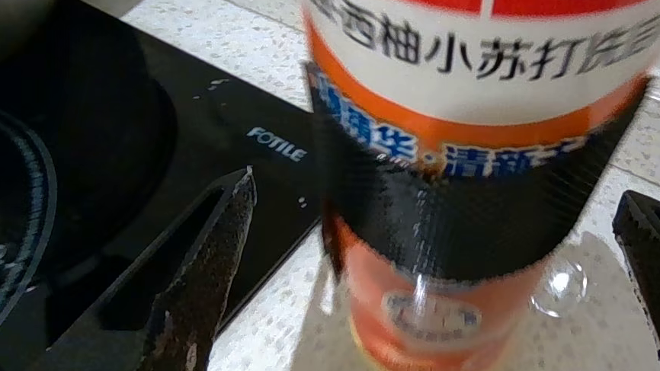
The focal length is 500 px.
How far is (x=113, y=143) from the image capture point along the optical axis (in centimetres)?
23.5

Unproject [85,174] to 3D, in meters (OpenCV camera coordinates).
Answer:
(-0.103, -0.004, 0.224)

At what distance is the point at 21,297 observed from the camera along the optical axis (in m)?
0.187

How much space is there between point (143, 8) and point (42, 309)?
0.622 feet

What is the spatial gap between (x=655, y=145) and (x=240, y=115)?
18.3 cm

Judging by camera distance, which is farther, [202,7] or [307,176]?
[202,7]

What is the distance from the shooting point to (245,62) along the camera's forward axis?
26.7 centimetres

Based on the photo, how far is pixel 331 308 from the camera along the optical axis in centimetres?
17.1

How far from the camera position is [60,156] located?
23.2 centimetres

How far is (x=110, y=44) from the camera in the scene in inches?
11.14

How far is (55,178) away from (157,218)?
0.176ft

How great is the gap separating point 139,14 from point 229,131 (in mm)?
117

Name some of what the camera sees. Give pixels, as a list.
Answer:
- upright detergent bottle (467,161)

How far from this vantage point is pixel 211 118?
24.0 cm

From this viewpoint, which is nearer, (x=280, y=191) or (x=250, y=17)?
(x=280, y=191)

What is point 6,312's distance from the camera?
0.599ft

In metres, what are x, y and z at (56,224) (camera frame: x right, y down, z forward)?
(-0.107, 0.016, 0.207)
